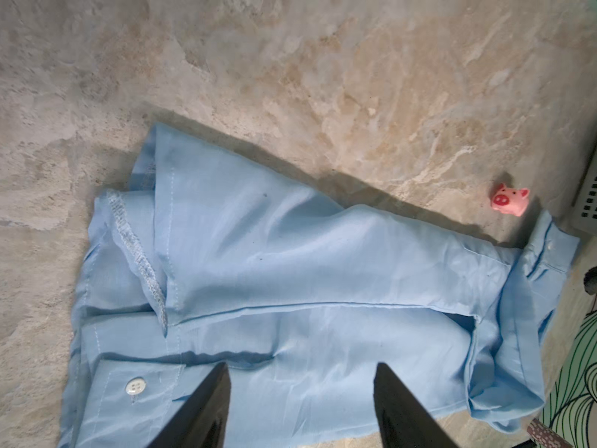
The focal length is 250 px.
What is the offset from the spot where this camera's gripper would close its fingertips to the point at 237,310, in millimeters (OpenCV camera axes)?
(-47, 9, 98)

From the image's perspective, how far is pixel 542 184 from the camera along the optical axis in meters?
0.356

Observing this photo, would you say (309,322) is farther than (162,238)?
Yes

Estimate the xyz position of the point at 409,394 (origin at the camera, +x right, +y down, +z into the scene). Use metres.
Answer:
(0.033, 0.048, 0.074)

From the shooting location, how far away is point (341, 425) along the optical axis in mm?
267

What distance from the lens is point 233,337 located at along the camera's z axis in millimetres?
196

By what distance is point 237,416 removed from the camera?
0.217 meters

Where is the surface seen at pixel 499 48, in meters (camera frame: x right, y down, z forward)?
(0.208, -0.169, 0.261)

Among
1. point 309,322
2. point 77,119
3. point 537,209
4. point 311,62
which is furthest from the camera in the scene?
point 537,209

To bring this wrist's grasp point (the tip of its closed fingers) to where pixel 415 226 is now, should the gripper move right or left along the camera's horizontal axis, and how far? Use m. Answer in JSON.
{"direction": "right", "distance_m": 0.110}

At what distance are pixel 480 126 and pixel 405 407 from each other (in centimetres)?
30.7

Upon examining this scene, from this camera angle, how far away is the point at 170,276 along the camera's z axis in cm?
16.7

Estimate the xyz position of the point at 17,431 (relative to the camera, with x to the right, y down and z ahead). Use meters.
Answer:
(-0.187, 0.129, 0.165)

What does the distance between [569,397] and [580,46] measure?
74.3 centimetres

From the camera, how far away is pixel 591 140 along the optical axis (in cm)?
38.1

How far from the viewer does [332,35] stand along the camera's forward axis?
0.189 meters

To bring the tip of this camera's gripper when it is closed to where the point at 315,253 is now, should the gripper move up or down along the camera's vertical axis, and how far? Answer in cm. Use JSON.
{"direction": "up", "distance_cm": 3.0}

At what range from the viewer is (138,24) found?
0.474 feet

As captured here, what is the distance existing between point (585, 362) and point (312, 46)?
0.902 m

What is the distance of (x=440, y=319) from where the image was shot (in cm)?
28.4

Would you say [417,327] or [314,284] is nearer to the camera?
[314,284]

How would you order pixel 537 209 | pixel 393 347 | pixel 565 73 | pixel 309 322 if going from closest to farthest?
1. pixel 309 322
2. pixel 393 347
3. pixel 565 73
4. pixel 537 209

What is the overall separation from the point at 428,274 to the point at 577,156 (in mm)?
358

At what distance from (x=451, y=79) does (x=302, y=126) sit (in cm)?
16.5

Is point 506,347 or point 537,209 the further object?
point 537,209

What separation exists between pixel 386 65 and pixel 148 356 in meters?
0.278

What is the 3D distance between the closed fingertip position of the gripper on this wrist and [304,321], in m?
0.130
